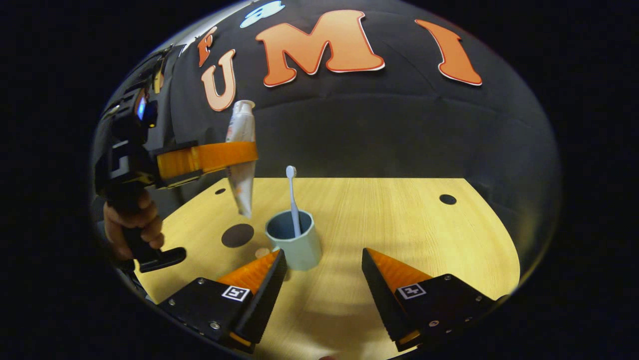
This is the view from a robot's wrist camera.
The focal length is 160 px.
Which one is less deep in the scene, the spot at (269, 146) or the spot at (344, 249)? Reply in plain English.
In the comparison between the spot at (269, 146) and the spot at (344, 249), the closer to the camera is the spot at (344, 249).
